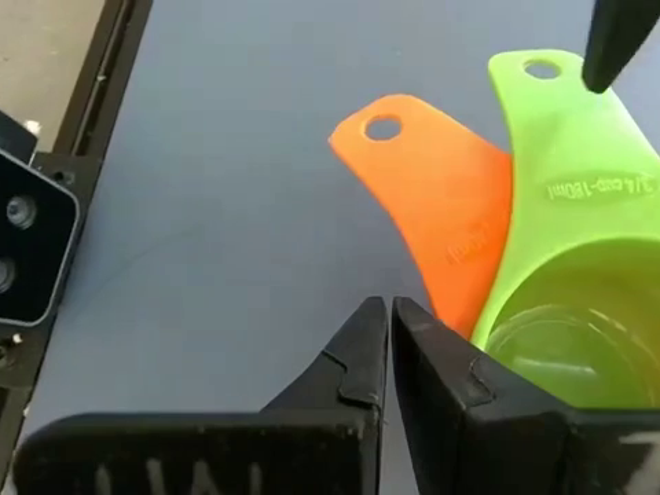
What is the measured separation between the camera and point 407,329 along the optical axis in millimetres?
88

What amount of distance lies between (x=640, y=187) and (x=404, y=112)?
0.063 m

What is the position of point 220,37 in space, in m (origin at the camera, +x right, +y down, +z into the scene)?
(-0.043, -0.084, 0.182)

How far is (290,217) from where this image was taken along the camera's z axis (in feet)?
0.531

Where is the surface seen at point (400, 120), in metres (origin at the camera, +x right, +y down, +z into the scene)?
(0.020, -0.036, 0.129)

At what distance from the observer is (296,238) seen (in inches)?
6.29

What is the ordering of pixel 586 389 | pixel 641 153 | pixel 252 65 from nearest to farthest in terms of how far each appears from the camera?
pixel 641 153, pixel 586 389, pixel 252 65

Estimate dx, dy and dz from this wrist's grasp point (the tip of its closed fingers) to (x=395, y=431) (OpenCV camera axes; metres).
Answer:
(0.005, 0.040, 0.035)

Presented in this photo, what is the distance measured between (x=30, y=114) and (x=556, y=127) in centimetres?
18.3

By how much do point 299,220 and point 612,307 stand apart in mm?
101

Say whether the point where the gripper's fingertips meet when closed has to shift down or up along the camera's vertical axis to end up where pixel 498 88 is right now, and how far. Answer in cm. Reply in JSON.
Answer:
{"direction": "up", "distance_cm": 6.3}

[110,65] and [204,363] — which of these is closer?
[204,363]

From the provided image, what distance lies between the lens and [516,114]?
11.7 centimetres

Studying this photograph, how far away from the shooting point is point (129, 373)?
0.148 meters

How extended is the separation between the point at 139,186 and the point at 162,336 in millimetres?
55

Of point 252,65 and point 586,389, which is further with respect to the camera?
point 252,65

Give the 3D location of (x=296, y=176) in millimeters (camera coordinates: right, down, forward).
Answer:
(-12, -26, 166)

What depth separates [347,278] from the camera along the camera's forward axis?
15.6cm

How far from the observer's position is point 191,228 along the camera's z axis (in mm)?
161

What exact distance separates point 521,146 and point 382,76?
0.082 meters

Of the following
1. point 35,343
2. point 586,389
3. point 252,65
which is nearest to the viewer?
point 586,389

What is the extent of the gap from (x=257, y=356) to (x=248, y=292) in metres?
0.022

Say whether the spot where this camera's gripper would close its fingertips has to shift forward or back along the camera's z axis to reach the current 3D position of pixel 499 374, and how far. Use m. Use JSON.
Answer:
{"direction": "back", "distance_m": 0.039}

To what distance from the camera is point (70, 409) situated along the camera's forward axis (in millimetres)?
145

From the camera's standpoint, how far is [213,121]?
0.564ft

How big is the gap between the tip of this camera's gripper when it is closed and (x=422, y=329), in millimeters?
22
